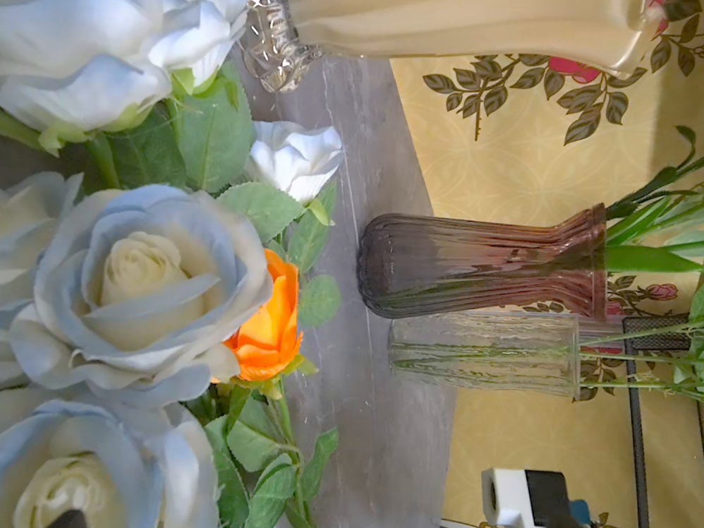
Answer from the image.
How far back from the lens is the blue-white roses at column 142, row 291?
0.149 meters.
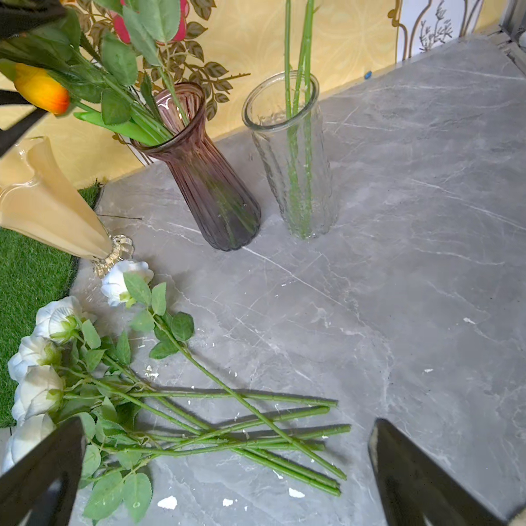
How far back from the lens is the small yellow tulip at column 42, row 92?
0.249 meters.
